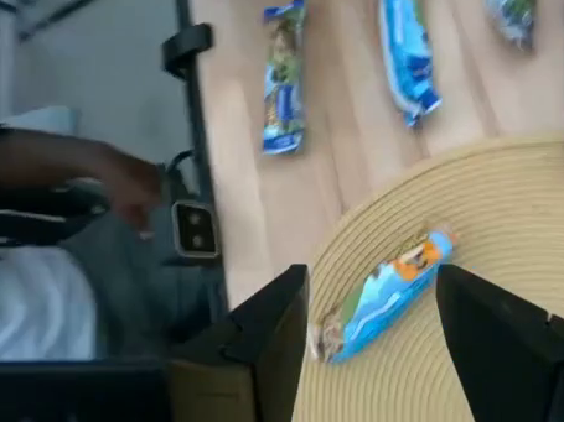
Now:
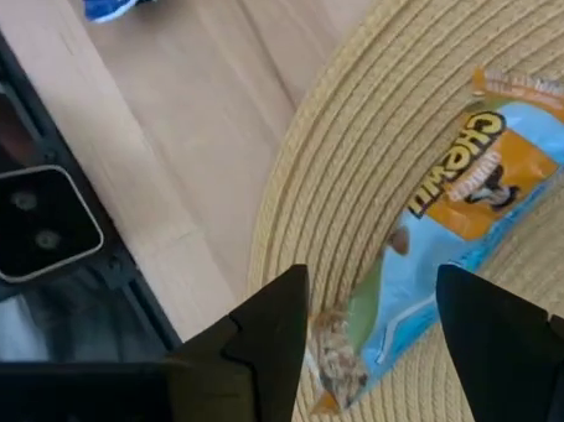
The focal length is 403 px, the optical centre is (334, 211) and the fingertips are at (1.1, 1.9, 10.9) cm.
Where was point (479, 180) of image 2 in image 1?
[412, 255]
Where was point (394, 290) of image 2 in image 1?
[367, 299]
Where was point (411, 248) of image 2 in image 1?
[379, 278]
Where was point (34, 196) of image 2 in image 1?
[197, 218]
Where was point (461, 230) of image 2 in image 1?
[402, 275]
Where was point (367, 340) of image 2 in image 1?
[348, 323]
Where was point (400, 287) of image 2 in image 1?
[370, 298]
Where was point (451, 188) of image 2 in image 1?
[401, 256]
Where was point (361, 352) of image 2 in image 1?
[344, 329]
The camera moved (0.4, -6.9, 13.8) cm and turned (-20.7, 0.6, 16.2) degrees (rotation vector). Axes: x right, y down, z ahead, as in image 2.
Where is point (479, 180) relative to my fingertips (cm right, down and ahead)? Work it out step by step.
Same point in image 1: (412, 255)
Lens distortion: small
With the camera's turn undone = (412, 255) rotated by (20.7, -0.6, -16.2) degrees = (399, 85)
Parallax in y = 85 − 180 = -95 px
Pixels from centre = 85 − 211 = -126 px
Depth = (focal length × move down − pixels from centre × move ahead) ÷ parallax = (403 × (-6.9) − (-126) × 13.8) ÷ (-95) = (-2780.7 − (-1738.8)) ÷ (-95) = -1041.9 ÷ (-95) = 11.0 cm
Right of the camera = (x − centre x) × depth ÷ focal length = (479 − 334) × 11.0 ÷ 403 = 4.0 cm
Down from the camera = (y − centre y) × depth ÷ focal length = (180 − 211) × 11.0 ÷ 403 = -0.8 cm
From the fingertips = (right, down, depth) − fingertips = (4.0, -0.8, 11.0) − (1.1, 1.9, 10.9) = (2.9, -2.7, 0.1) cm
Between the fingers? no
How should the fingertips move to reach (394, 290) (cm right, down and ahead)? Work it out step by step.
Same point in image 1: (367, 299)
Lens distortion: small
With the camera's turn undone = (367, 299) rotated by (20.7, -0.6, -16.2) degrees = (365, 142)
Parallax in y = 142 − 290 = -148 px
Pixels from centre = 142 − 211 = -69 px
Depth = (focal length × move down − pixels from centre × move ahead) ÷ parallax = (403 × (-6.9) − (-69) × 13.8) ÷ (-148) = (-2780.7 − (-952.2)) ÷ (-148) = -1828.5 ÷ (-148) = 12.4 cm
Right of the camera = (x − centre x) × depth ÷ focal length = (394 − 334) × 12.4 ÷ 403 = 1.8 cm
Down from the camera = (y − centre y) × depth ÷ focal length = (290 − 211) × 12.4 ÷ 403 = 2.4 cm
From the fingertips = (right, down, depth) − fingertips = (1.8, 2.4, 12.4) − (1.1, 1.9, 10.9) = (0.7, 0.5, 1.5) cm
Between the fingers? maybe
